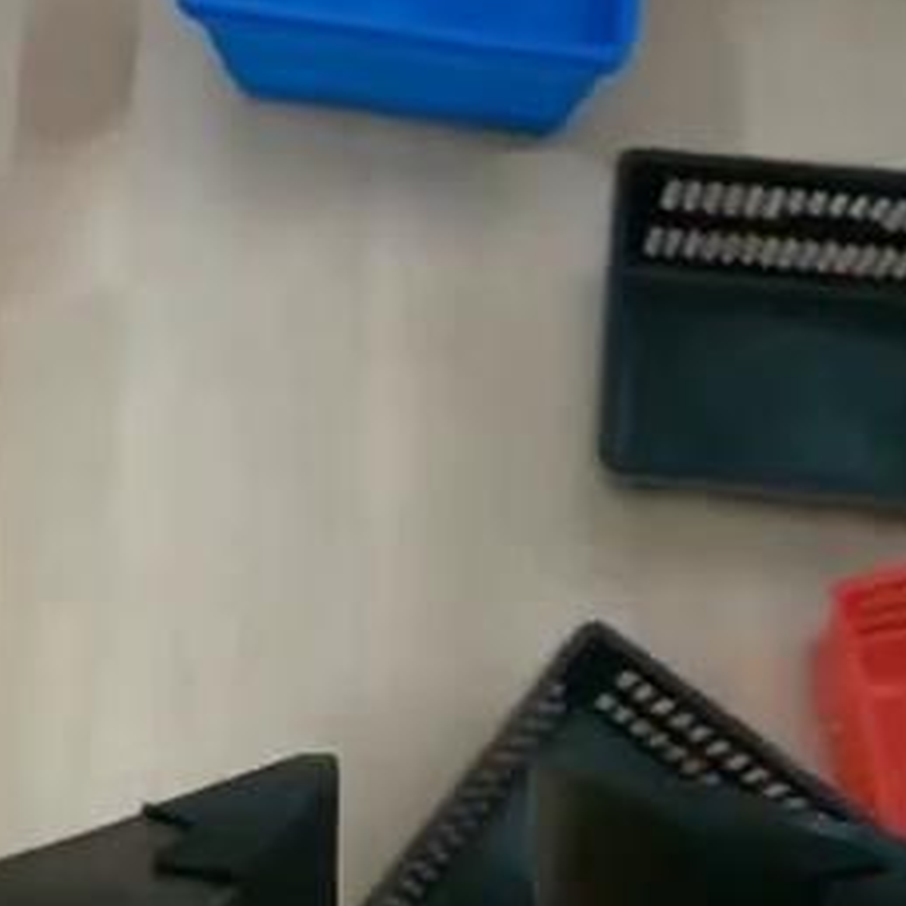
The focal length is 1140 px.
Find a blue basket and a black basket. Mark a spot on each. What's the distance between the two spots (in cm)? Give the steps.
Blue basket: at (459, 54), depth: about 40.1 cm
Black basket: at (848, 348), depth: about 42.9 cm
Offset in the image plane: about 18.0 cm
Depth offset = 42.9 - 40.1 = 2.8 cm
Distance = sqrt(offset in the image plane^2 + depth offset^2) = sqrt(18.0^2 + 2.8^2) = 18.2 cm
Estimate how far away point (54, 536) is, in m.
0.406
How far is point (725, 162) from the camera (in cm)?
38.7
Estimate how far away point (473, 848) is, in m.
0.382
